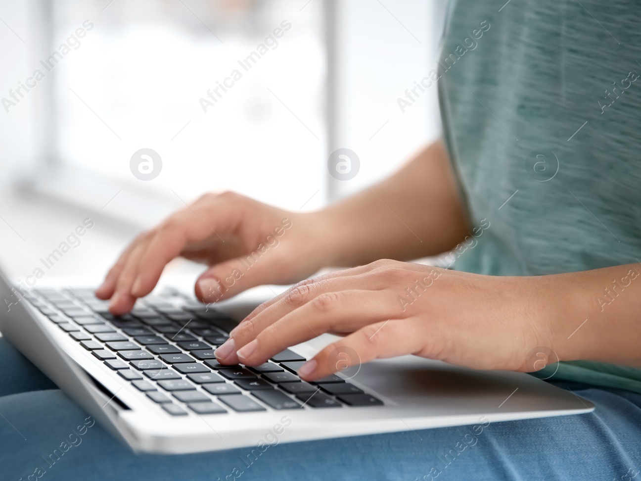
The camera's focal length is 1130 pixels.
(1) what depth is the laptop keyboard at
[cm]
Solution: 64.7 cm
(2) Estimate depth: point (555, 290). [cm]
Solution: 60.5 cm
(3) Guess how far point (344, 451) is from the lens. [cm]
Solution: 56.8 cm
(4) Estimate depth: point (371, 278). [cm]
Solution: 60.8 cm
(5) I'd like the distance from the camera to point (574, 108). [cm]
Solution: 69.6 cm
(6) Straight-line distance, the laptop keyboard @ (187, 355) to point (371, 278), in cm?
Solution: 11.7 cm
